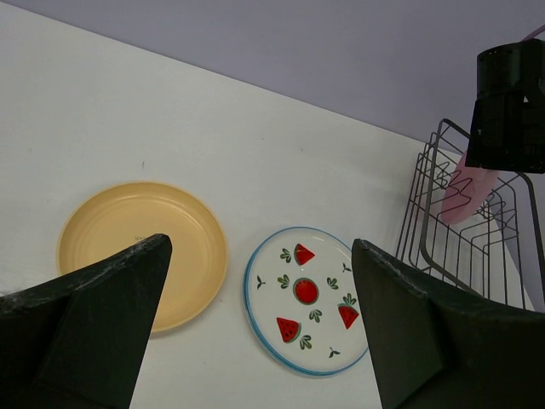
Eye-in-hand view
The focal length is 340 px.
Let me know whether point (166, 169) is farther from the camera than 1 m. Answer yes or no. Answer: no
How distant is point (209, 43) from point (166, 169) (m)? No need to be exact. Answer: 0.27
Depth ordering question: point (531, 113) in front of point (44, 185) relative to the camera? Answer yes or no. Answer: yes
